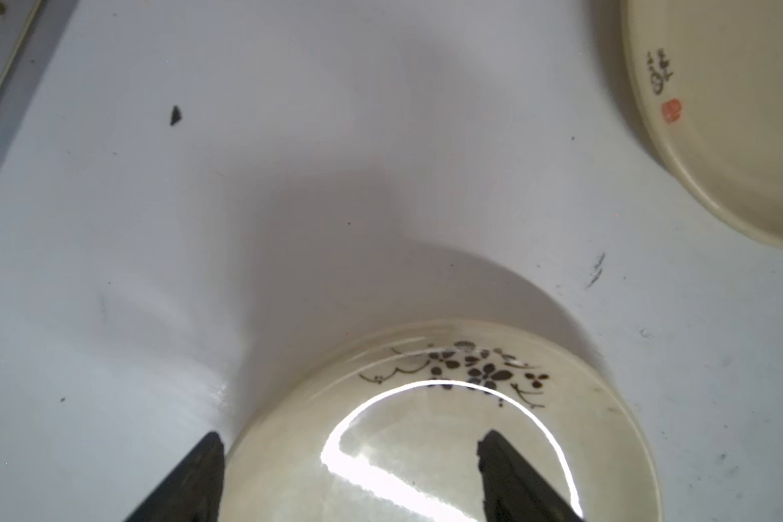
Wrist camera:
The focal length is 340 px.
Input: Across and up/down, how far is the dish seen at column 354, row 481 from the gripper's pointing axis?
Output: 0.1 centimetres right, 3.5 centimetres down
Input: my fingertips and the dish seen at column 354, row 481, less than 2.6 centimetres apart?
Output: no
